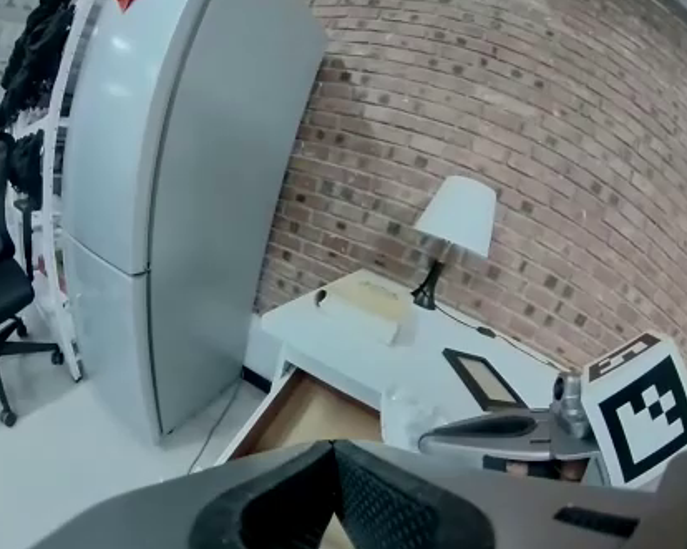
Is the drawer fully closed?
No, the drawer is pulled open.
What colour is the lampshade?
The lampshade is white.
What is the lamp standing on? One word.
Desk
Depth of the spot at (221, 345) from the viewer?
about 89.0 cm
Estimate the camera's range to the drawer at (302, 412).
about 47.5 cm
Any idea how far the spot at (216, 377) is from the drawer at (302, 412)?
about 65.4 cm
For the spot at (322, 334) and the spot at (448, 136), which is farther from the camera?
the spot at (448, 136)
